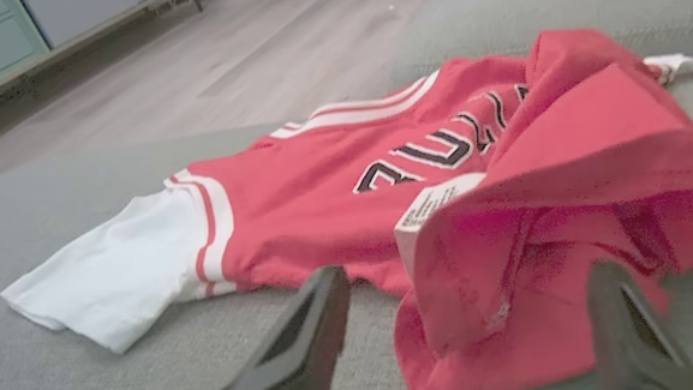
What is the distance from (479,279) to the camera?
0.165 meters

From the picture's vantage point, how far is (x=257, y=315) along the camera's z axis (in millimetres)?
263

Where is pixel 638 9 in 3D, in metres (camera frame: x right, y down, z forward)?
(0.280, -0.182, 0.541)

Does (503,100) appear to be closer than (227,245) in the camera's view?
No

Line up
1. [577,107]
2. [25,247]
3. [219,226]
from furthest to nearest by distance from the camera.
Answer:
1. [25,247]
2. [219,226]
3. [577,107]

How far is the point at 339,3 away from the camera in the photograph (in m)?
2.541

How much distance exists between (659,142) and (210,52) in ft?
7.870

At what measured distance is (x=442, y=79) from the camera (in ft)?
1.301

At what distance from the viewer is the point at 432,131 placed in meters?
0.346

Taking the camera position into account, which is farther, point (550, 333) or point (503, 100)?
point (503, 100)

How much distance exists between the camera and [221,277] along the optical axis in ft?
0.918

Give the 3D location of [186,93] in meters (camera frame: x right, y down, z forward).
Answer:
(-0.498, -0.323, 2.043)

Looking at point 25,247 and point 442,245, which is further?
point 25,247

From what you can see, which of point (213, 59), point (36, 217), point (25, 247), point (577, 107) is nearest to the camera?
point (577, 107)

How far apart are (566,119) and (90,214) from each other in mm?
343

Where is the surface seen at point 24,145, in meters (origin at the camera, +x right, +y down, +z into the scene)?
(-0.992, -0.149, 2.066)

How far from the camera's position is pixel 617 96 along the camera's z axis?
0.190 meters

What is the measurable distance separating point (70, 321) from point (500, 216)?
0.230 meters

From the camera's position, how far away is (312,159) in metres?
0.356

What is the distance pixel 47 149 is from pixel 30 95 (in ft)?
2.704

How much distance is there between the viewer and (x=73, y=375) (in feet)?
0.913

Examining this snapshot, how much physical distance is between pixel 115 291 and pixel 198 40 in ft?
8.199

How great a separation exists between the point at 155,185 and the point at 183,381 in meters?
0.216
